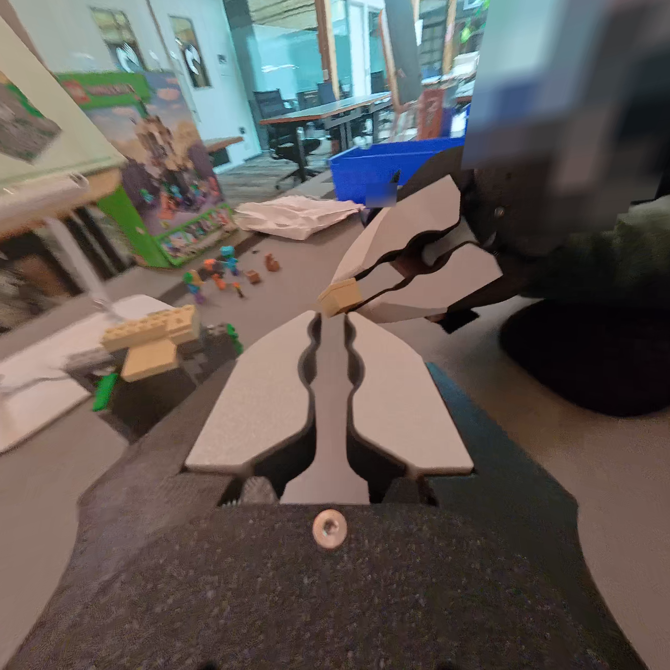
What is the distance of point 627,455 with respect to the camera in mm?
191

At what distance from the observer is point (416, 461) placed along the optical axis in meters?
0.064

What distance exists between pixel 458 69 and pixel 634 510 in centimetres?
604.9

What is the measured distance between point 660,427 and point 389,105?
5.335 m

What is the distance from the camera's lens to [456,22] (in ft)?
14.363

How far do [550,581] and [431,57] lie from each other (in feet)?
21.432

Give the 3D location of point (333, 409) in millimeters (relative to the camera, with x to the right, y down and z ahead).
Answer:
(-1, 65, 247)

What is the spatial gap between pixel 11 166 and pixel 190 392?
26.4cm

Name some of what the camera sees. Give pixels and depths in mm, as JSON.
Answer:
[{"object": "set box", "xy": [170, 174], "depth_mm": 482}, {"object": "crumpled white bag", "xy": [300, 214], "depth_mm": 529}, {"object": "tan brick", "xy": [341, 297], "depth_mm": 140}, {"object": "half-built model", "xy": [156, 348], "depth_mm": 200}, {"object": "blue bin", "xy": [377, 170], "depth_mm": 576}]

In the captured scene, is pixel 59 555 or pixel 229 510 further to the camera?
pixel 59 555

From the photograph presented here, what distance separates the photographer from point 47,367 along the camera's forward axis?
32.2 centimetres

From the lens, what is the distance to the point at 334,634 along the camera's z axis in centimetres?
3.8

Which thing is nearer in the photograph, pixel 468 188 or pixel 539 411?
pixel 468 188

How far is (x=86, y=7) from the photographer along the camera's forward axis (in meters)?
3.269

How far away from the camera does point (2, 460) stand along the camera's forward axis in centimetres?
24.4

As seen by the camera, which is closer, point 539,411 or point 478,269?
point 478,269

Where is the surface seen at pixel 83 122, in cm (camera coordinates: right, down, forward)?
(-28.4, -24.0, 31.8)

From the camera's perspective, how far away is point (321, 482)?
20.2cm
